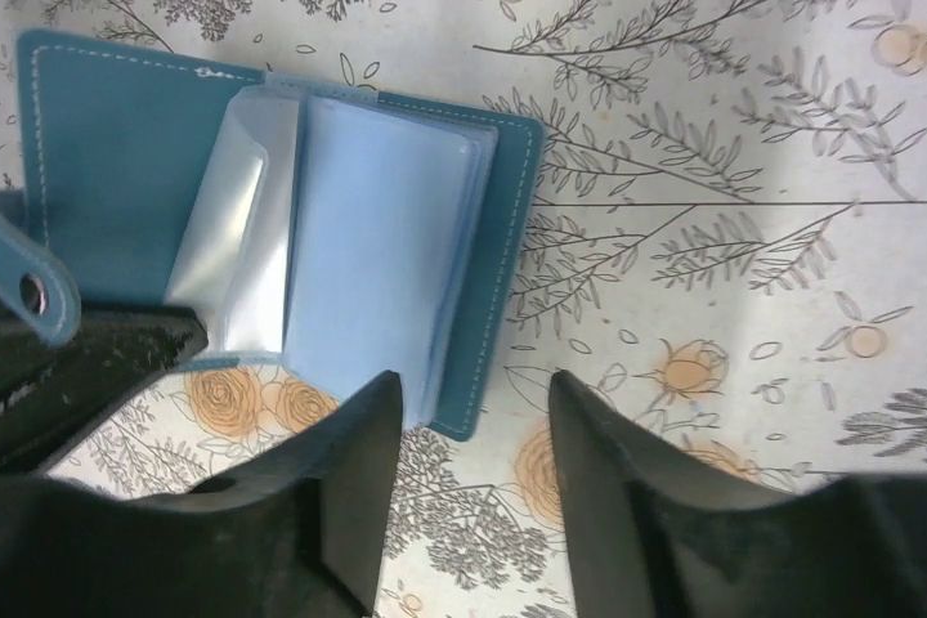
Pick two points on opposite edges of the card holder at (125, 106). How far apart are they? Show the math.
Real span ~ 13.3 cm
Opposite edges: (26, 168), (509, 282)
Span in pixels = sqrt((509 - 26)**2 + (282 - 168)**2) = 496 px
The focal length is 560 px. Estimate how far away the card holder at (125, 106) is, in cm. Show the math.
Depth = focal length * real span / span in pixels = 560 * 13.3 / 496 = 15.0 cm
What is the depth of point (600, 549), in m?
0.097
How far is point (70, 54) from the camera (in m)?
0.134
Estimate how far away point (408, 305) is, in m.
0.173
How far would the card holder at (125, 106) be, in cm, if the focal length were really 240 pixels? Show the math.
Depth = focal length * real span / span in pixels = 240 * 13.3 / 496 = 6.4 cm
